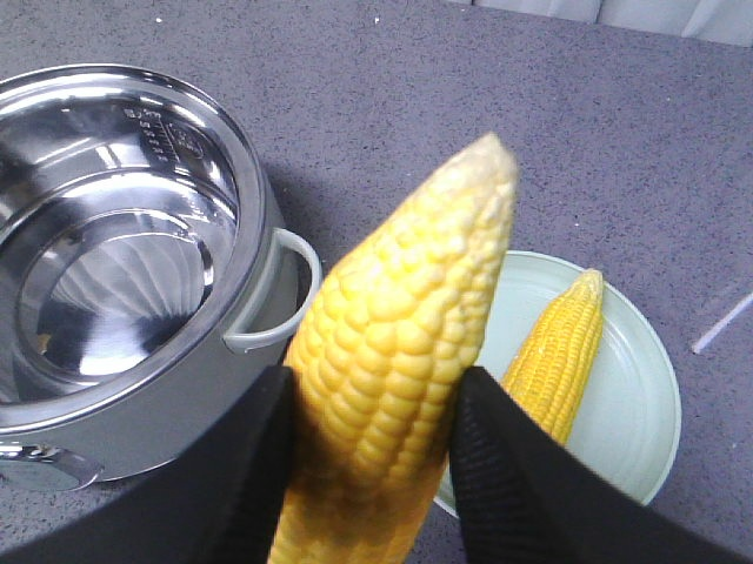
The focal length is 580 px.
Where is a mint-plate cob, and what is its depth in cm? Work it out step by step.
Position in the image: (555, 354)
Edges: (525, 339), (593, 362)
Apparent span = √((593 - 525)² + (362 - 339)²) = 72 px
True span ≈ 4.4 cm
Depth = focal length · true span / apparent span = 580 · 4.4 / 72 = 35.4 cm
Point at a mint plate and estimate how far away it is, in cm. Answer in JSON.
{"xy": [630, 401], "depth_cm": 38.6}
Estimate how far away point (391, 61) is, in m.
0.576
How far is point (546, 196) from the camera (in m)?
0.485
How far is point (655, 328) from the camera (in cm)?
42.2
